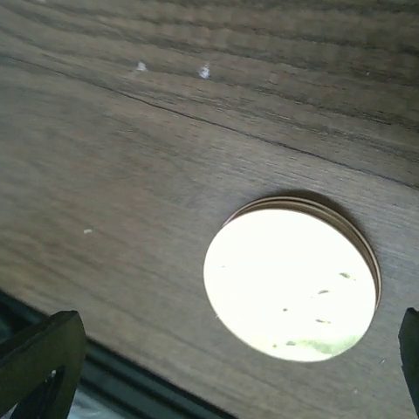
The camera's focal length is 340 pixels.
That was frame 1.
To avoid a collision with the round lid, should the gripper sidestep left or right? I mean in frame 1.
left
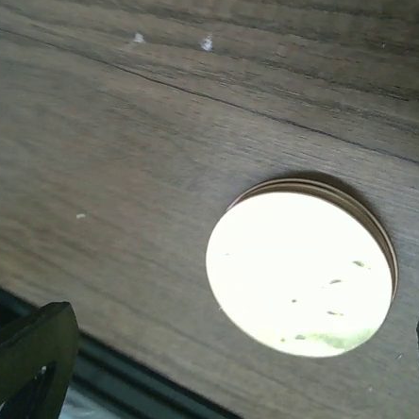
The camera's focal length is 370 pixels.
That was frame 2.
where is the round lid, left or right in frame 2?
right
